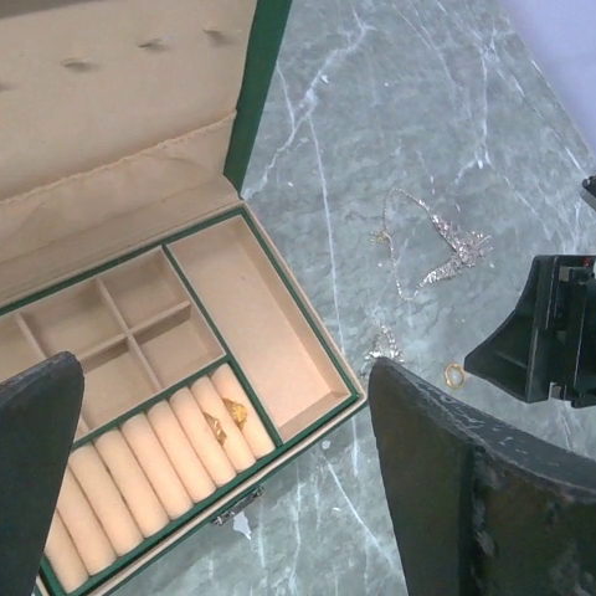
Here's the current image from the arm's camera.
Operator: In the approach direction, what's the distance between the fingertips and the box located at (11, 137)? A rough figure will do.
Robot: 14 cm.
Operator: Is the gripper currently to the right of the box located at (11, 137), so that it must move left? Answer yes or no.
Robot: Yes.
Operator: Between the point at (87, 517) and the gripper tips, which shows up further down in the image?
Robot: The point at (87, 517).
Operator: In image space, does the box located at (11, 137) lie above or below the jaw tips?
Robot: Above.
